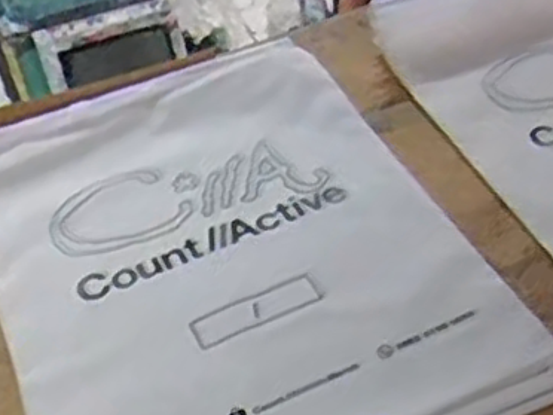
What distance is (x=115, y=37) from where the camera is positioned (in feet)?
7.969

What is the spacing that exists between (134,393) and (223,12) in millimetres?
2508

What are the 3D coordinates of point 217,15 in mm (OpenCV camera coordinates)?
(-181, -602, 2856)

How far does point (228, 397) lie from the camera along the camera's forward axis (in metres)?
0.456

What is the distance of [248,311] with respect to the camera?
0.502m

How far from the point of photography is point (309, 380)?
45.9 centimetres

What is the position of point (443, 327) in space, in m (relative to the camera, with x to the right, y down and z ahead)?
(0.093, 0.067, 0.473)

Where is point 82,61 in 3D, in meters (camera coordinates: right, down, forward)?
(-0.514, -0.382, 2.409)

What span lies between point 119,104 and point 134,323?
204 mm

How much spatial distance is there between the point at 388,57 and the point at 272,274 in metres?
0.234

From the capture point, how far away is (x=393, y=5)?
68.7cm

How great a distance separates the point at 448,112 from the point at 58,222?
275 millimetres

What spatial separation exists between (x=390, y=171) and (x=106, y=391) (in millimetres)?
238

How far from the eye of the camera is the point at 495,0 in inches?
27.72

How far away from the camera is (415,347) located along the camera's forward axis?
0.464 meters

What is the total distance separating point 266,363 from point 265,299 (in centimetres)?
4.9

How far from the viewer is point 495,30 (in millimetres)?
712

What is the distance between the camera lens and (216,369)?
475 mm
